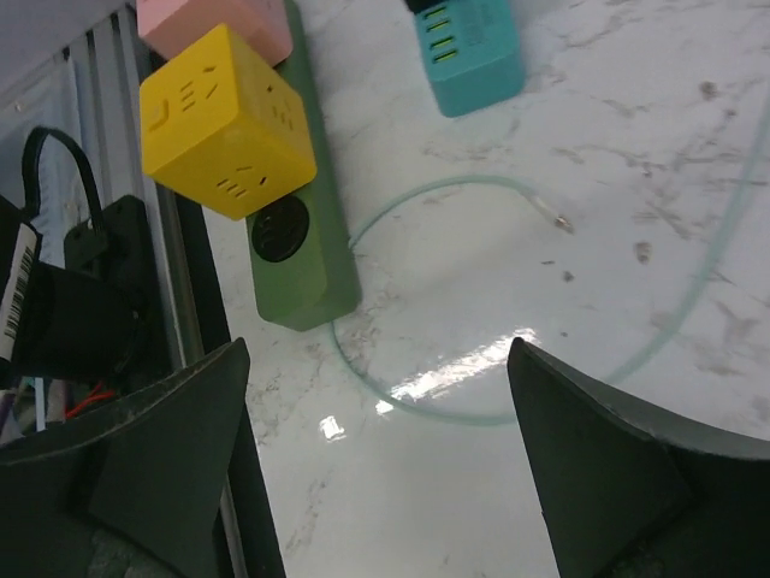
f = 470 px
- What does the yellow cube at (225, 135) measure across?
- roughly 8.3 cm
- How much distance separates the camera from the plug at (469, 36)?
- roughly 24.1 cm
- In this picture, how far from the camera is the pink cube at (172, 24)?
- roughly 23.8 cm
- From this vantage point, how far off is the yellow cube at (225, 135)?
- roughly 20.3 cm
